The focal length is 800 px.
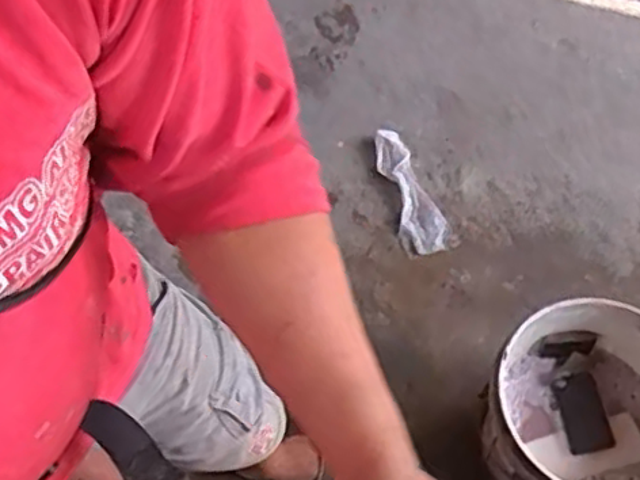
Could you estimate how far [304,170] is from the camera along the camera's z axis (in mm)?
465

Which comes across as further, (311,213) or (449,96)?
(449,96)

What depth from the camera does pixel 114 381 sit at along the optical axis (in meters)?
0.645

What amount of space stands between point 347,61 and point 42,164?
1543 millimetres

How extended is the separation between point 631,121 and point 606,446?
2.621 feet

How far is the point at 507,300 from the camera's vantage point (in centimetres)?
151.8

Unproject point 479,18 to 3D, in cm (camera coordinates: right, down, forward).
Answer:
(36.9, -51.4, 185.3)

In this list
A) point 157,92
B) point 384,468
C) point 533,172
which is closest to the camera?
point 157,92

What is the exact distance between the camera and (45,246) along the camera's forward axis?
0.337 m

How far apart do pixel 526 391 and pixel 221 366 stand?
2.071 ft

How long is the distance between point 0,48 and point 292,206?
225mm

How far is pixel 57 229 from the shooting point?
0.341 metres

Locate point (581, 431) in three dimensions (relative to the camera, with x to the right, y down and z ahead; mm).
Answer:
(401, 295, 1224)

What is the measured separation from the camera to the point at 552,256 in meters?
1.559

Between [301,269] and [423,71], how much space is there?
141.8 cm

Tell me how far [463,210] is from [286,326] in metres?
1.238

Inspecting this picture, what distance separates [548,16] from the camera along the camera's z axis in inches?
73.45

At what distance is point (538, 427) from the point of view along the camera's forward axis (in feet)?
4.029

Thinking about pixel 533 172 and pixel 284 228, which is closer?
pixel 284 228

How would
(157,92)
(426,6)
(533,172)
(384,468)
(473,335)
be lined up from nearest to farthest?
(157,92)
(384,468)
(473,335)
(533,172)
(426,6)

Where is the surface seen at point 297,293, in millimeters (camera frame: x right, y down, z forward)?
(-12, 29, 441)

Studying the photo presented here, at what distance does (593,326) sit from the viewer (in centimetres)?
124.1

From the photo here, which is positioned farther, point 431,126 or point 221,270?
point 431,126
